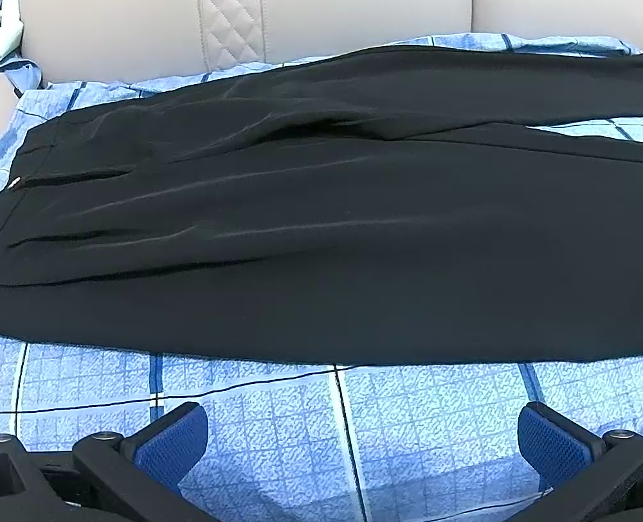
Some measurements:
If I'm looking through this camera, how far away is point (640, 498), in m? ~0.073 m
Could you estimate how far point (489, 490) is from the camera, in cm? ~22.4 cm
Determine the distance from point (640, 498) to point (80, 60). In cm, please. ~72.9 cm
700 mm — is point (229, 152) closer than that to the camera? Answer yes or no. yes
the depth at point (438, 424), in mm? ~239 mm
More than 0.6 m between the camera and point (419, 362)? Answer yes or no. no
